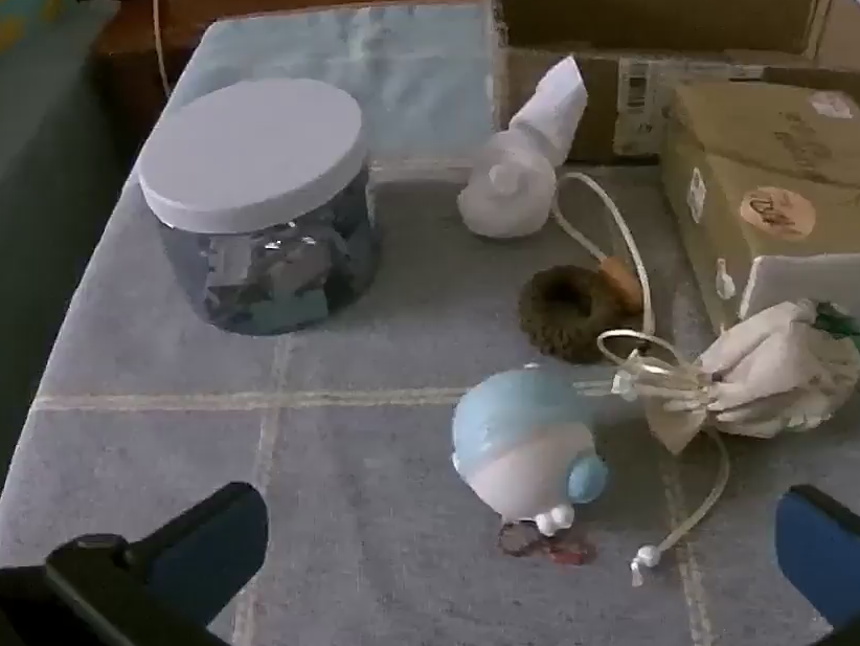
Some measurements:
Operator: What is the larger object in real life, the blue-and-white plush toy or the white-lidded jar?
Robot: the white-lidded jar
Operator: In this wrist photo, which way must the white-lidded jar be shifted sideways to sit at the horizontal centre?
Robot: right
Operator: Direction check: does moving the blue-and-white plush toy to the white-lidded jar mean going left or right in the image?
Robot: left
Operator: Toward the white-lidded jar, does the blue-and-white plush toy need to move up or down in the image?
Robot: up
